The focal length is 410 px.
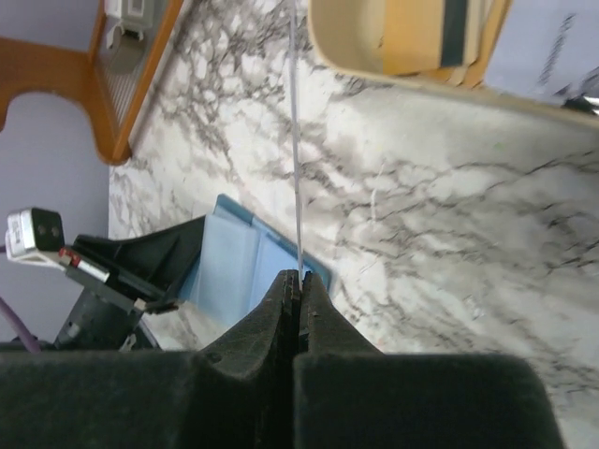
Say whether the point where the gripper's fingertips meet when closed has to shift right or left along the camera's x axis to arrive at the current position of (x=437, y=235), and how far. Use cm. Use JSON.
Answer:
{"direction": "right", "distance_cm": 7.1}

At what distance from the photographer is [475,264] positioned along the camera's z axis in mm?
195

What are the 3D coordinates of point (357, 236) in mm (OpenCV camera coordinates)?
(37, 7, 254)

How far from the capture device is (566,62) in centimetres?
14.5

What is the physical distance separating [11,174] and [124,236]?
192 millimetres

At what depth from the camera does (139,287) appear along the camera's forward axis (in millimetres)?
356

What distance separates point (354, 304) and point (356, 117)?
0.118m

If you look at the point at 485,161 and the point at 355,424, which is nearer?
the point at 355,424

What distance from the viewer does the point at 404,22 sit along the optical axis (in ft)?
0.657

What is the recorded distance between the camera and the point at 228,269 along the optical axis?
0.347 meters

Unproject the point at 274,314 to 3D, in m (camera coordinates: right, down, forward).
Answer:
(-0.006, 0.022, 0.099)

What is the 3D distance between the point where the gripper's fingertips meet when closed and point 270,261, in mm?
173

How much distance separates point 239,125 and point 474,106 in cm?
21.1

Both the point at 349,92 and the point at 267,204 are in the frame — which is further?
the point at 267,204

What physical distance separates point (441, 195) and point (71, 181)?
65.1 centimetres

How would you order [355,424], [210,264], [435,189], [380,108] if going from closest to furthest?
[355,424] → [435,189] → [380,108] → [210,264]

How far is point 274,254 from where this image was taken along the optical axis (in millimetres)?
316

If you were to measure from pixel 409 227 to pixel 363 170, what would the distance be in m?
0.047

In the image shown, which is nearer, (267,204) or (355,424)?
(355,424)

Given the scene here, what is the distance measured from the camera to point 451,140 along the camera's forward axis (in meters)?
0.199

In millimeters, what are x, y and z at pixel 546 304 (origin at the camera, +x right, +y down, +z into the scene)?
(107, 35, 171)

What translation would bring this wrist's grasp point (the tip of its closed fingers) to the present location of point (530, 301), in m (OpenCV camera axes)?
(0.102, 0.015, 0.027)

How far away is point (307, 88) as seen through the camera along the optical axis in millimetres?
278

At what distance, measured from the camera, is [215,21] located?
365 mm

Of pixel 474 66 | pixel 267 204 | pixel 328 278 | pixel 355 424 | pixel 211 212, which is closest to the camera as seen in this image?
pixel 355 424

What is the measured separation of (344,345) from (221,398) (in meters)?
0.040

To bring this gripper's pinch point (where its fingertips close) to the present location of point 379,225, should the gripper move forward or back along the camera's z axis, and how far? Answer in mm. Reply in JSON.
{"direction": "forward", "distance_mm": 90}
